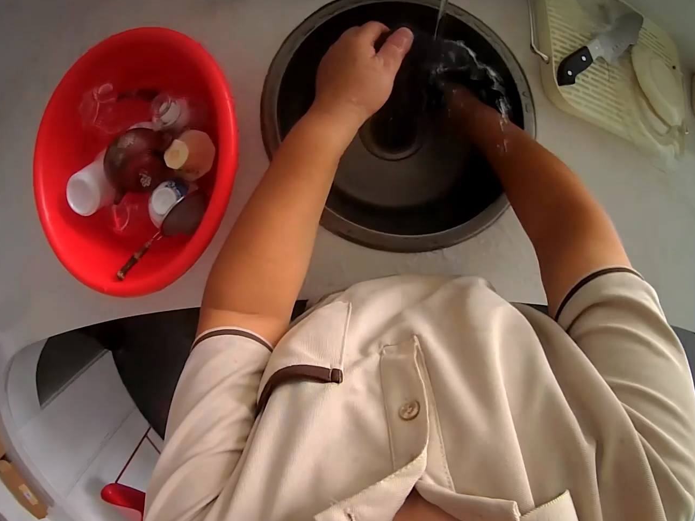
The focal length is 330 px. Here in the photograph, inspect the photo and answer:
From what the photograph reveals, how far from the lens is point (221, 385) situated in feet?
0.671

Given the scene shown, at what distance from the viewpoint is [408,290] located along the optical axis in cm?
30.8

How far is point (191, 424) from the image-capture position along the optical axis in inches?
7.05

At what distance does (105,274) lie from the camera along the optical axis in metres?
0.320

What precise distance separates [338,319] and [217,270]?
11.5cm

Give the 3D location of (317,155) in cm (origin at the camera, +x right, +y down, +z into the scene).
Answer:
(-2.4, -8.5, 25.7)

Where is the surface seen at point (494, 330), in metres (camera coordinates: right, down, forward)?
(0.096, 0.045, 0.197)

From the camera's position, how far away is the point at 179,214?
1.125 feet

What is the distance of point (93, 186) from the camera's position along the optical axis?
0.317 meters

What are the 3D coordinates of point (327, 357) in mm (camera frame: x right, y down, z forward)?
(-13, 63, 209)

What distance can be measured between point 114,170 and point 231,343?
0.809 feet

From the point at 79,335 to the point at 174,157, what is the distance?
1757mm

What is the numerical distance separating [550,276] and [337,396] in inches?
8.65

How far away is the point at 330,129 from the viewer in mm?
254

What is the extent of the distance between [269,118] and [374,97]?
6.91 inches

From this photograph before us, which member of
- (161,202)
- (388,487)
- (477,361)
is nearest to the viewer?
(388,487)

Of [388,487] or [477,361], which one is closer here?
[388,487]

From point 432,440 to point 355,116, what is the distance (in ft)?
0.793

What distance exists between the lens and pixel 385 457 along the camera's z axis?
15.8 cm

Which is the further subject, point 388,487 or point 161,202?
point 161,202

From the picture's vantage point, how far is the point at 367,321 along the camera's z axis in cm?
25.9

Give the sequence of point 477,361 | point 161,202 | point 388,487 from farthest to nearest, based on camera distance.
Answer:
point 161,202
point 477,361
point 388,487
